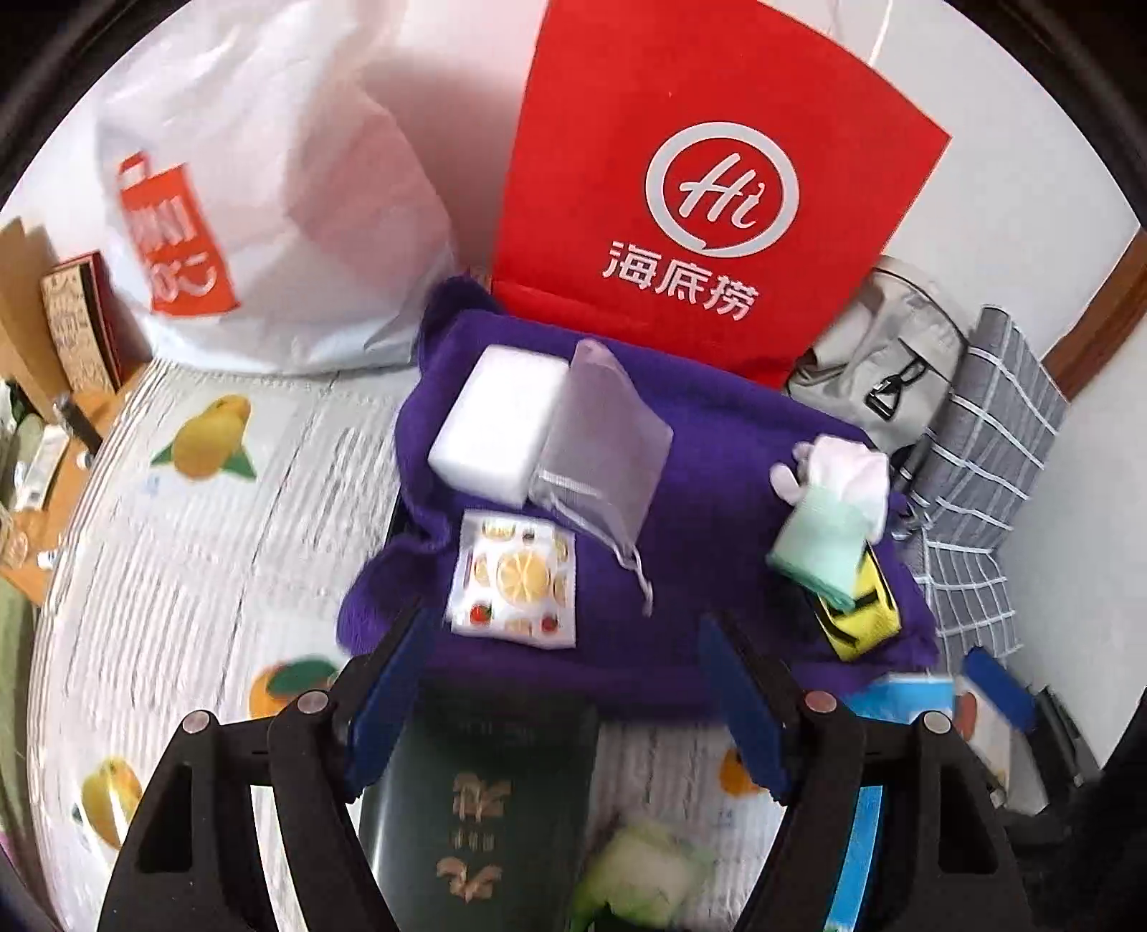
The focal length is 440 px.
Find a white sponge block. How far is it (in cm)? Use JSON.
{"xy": [487, 444], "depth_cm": 21.3}
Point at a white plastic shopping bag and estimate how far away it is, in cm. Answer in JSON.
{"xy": [280, 228], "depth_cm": 12.8}
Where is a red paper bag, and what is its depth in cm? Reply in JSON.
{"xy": [715, 173], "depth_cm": 17.3}
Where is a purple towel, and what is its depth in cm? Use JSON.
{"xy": [715, 519], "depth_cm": 26.6}
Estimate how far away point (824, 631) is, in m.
0.237
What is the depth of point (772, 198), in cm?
17.8
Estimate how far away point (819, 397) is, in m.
0.326
